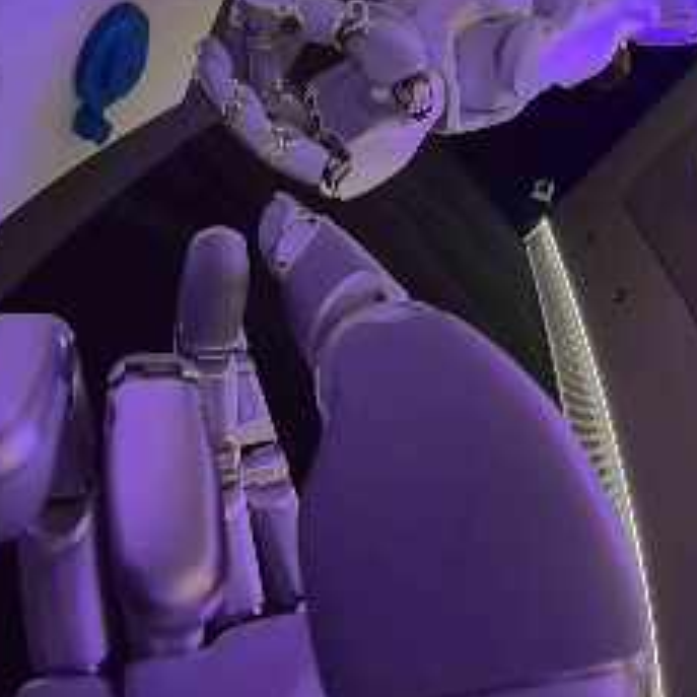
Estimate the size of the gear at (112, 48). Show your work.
Physical span ≈ 4.9 cm
Endpoints: (112, 7), (112, 101)
Span in the image = 101 - 7 = 94 px
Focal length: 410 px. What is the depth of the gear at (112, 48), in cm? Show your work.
Distance = focal length × physical span / span in the image = 410 × 4.9 / 94 = 21.4 cm
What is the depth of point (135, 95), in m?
0.288
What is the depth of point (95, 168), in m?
0.308
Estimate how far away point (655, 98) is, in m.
2.218
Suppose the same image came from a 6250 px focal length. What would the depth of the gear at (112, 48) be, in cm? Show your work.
Distance = focal length × physical span / span in the image = 6250 × 4.9 / 94 = 325.8 cm
